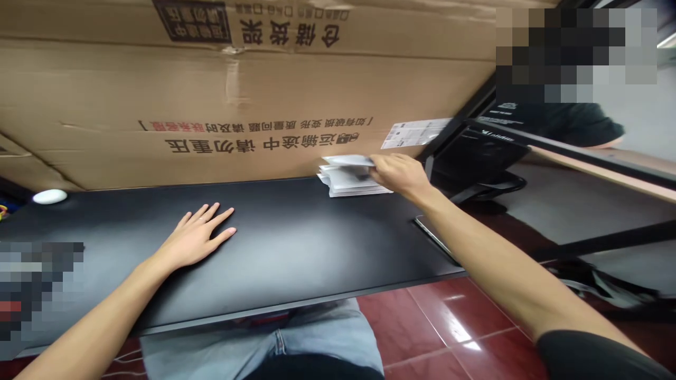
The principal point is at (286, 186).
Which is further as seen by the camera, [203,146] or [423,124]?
[423,124]

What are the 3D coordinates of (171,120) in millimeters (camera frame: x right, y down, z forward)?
(-222, -169, 327)

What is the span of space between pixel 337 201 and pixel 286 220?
7.67 inches

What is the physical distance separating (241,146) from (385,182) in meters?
0.341

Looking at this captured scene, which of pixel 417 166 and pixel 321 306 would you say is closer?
pixel 417 166

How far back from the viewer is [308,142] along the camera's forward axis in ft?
1.409

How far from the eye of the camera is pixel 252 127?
1.161ft

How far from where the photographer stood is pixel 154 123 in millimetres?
330

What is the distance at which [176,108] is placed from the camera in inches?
12.15

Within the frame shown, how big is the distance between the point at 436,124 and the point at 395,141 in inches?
4.61

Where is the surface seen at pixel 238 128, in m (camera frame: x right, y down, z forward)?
(-0.099, -0.159, 0.349)

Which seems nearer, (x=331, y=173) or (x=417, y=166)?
(x=417, y=166)

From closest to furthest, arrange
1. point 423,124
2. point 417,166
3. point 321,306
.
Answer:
point 417,166, point 321,306, point 423,124

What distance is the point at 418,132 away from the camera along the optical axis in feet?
1.583

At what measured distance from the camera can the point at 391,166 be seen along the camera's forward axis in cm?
34.8

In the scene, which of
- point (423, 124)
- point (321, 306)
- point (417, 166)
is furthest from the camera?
point (423, 124)

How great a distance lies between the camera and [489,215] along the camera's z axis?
1.899 metres

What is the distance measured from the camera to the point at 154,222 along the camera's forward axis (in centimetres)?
54.0

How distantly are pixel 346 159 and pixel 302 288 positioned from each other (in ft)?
1.219

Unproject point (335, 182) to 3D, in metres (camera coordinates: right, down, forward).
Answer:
(0.130, -0.014, 0.450)

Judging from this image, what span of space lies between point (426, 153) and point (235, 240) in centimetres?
64.7

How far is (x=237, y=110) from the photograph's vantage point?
12.46 inches

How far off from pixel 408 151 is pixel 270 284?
2.009ft
